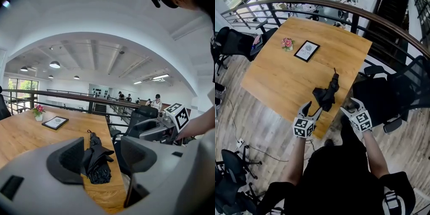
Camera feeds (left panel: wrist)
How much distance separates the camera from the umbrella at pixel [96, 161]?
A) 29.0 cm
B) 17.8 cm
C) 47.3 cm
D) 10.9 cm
B
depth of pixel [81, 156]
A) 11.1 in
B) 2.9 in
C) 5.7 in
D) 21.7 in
B
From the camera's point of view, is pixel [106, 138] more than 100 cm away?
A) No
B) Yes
A
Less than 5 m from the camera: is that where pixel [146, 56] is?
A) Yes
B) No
A
